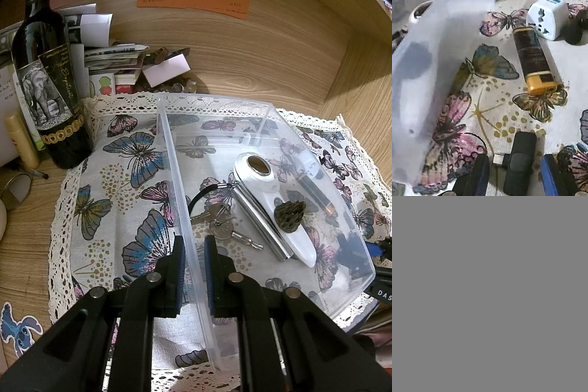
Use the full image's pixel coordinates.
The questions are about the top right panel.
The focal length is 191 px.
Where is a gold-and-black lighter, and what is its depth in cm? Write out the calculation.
Pixel: (534, 61)
Endpoints: (520, 64), (545, 57)
Size in the image = sqrt((545 - 520)**2 + (64 - 57)**2) = 26 px
True size ~ 2.3 cm
Distance = focal length * true size / size in the image = 191 * 2.3 / 26 = 16.9 cm
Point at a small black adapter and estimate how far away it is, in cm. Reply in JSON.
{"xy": [520, 167], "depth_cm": 12.0}
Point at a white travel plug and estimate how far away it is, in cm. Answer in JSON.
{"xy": [548, 16], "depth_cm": 15.9}
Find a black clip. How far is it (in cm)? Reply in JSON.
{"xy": [579, 28], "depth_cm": 17.3}
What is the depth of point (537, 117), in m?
0.141
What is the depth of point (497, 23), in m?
0.199
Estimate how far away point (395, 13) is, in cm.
24.2
